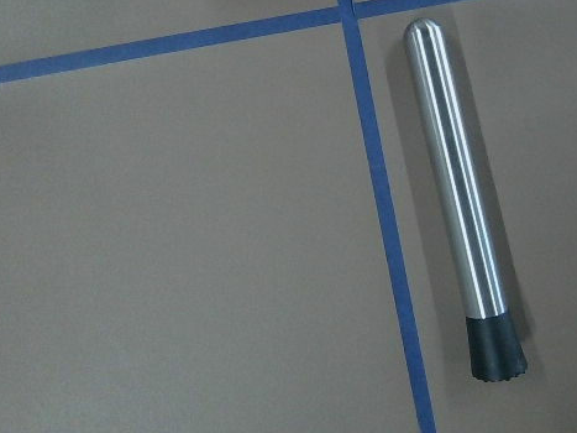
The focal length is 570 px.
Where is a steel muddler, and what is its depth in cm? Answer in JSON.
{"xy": [460, 210], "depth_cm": 32.9}
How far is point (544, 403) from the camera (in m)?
0.35
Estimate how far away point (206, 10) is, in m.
0.34
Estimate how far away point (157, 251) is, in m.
0.34
